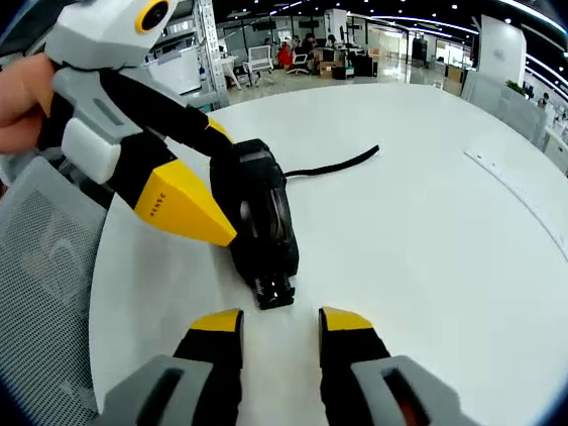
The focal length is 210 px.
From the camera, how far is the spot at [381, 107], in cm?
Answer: Looks like 41.6 centimeters.
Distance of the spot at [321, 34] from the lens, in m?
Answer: 4.115 meters or so.
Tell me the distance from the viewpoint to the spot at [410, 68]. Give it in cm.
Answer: Looks like 383.8 centimeters.
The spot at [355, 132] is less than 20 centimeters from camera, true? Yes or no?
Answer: no
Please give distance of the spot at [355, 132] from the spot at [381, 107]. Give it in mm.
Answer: I'd say 182 millimeters.
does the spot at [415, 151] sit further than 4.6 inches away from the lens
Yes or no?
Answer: yes
